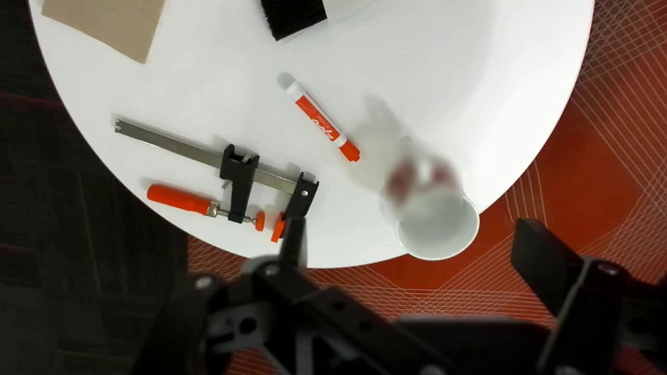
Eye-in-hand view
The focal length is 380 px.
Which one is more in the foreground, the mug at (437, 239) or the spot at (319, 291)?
spot at (319, 291)
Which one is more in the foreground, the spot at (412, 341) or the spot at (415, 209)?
spot at (412, 341)
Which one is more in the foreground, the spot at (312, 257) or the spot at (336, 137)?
spot at (336, 137)
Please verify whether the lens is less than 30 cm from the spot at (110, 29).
No.
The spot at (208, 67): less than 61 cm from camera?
Yes.
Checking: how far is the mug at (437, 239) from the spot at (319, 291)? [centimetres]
38.0
